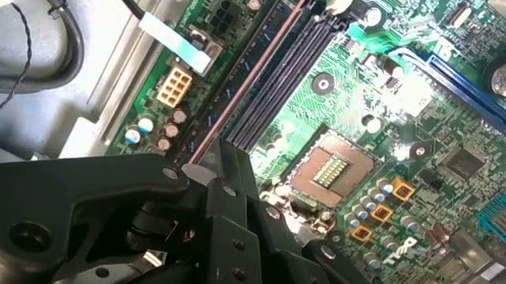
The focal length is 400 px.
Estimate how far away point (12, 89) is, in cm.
19.9
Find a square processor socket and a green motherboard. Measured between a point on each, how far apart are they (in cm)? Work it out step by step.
Square processor socket: pixel (336, 165), depth: about 23.5 cm
Green motherboard: pixel (394, 154), depth: about 23.4 cm
Gap across the image: about 3.4 cm
Depth gap = 23.5 - 23.4 = 0.1 cm
Straight-line distance = sqrt(gap across the image^2 + depth gap^2) = sqrt(3.4^2 + 0.1^2) = 3.4 cm
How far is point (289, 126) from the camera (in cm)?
22.3
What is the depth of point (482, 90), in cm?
21.1
